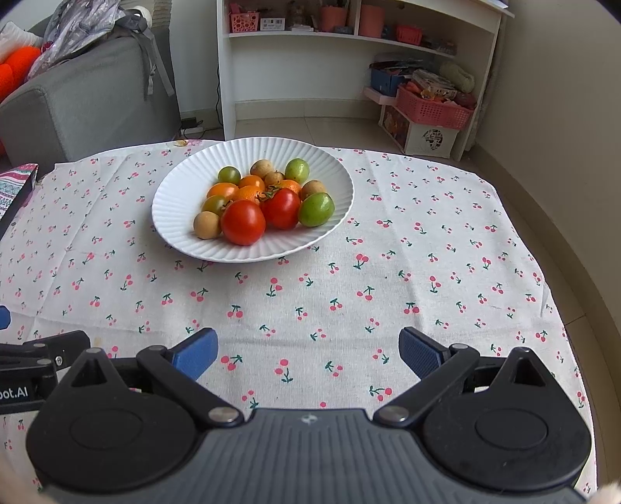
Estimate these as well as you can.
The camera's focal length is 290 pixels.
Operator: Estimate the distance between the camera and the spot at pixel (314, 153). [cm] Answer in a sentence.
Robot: Its depth is about 33.5cm.
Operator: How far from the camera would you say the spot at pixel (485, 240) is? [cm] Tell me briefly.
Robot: Roughly 30.5cm from the viewpoint.
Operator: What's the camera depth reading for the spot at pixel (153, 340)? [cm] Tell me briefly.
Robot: Looks like 21.2cm.
